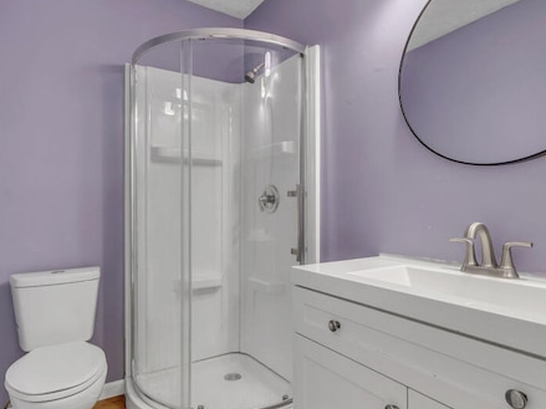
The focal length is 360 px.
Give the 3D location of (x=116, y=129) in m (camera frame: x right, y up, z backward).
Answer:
(-0.93, 0.44, -2.16)

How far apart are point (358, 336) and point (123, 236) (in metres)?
1.61

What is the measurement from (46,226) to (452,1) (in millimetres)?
2153

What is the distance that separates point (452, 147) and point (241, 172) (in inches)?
41.2

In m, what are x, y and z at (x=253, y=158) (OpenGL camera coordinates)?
(-0.11, 0.25, -1.95)

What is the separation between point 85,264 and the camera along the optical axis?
6.76 ft

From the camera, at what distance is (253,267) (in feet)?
6.56

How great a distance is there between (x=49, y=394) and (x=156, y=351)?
2.16 feet

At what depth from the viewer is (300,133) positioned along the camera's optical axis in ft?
6.27

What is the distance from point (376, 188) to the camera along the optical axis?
1.61 m

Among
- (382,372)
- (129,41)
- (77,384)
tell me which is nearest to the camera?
(382,372)

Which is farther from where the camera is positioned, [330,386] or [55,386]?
[55,386]

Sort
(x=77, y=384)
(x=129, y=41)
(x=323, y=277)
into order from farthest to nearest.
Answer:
1. (x=129, y=41)
2. (x=77, y=384)
3. (x=323, y=277)

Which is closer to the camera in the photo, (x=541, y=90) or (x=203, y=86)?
(x=541, y=90)

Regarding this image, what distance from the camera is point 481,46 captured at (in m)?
1.26

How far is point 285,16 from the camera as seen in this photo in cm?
221

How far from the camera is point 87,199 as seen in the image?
208 centimetres

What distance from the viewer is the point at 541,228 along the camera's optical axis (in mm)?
1098

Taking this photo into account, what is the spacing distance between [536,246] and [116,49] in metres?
2.29

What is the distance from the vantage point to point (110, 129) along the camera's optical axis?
2144mm

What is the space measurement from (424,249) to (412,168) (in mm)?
323

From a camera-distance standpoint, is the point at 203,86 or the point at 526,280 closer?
the point at 526,280

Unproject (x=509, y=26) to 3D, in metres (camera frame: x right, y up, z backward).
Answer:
(0.76, 0.57, -1.19)
